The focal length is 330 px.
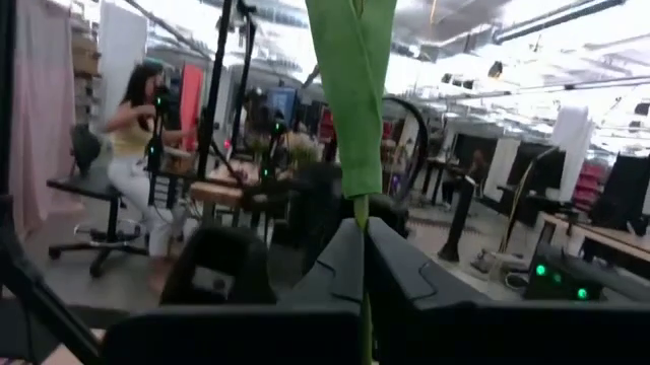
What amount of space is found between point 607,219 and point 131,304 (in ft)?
13.18

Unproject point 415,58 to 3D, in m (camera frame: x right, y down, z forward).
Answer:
(1.443, -1.909, 5.133)

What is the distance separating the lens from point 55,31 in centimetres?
272.3

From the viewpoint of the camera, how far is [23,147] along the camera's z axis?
7.996ft

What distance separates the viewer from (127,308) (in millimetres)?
1921

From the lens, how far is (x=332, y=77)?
101 mm

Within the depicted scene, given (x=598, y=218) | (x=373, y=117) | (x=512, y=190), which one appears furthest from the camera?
(x=512, y=190)

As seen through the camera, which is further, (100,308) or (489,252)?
(489,252)

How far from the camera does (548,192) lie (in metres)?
3.52

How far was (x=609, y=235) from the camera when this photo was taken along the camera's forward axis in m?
2.71

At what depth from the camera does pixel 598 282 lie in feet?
8.58

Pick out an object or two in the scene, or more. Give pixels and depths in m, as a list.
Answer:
- seated person [133,173]: 2.044 m
- broad green leaf [351,82]: 0.100 m

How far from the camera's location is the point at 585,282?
8.663ft

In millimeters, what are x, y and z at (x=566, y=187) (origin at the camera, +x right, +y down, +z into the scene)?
(2630, 68, 3550)

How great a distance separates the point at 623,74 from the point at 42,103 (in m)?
5.92

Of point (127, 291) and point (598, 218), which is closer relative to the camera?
point (127, 291)

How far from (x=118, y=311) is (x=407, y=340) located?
2287 millimetres

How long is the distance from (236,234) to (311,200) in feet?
0.30
